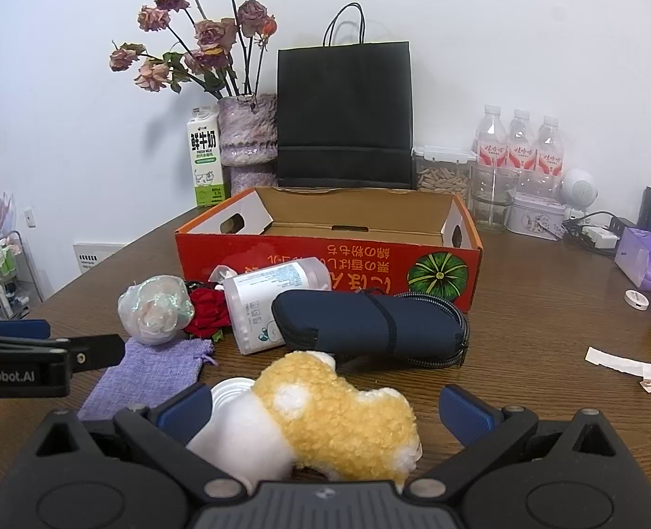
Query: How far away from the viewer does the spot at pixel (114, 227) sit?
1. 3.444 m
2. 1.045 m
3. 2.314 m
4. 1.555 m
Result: 2
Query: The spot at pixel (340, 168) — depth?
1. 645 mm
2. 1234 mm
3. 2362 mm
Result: 1
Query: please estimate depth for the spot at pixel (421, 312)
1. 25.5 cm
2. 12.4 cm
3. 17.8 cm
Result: 1
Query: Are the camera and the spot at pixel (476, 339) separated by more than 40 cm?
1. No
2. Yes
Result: 1
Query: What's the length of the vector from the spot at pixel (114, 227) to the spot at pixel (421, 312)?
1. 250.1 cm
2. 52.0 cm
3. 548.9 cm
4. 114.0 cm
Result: 4
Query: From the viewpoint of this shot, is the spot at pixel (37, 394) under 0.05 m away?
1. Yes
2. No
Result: 2
